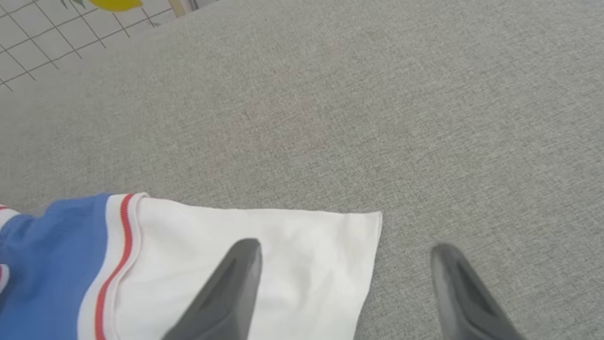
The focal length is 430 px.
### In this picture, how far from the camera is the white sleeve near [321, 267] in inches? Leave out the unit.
7.2

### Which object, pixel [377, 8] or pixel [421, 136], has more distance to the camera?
pixel [377, 8]

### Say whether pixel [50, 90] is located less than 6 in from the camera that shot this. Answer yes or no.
no

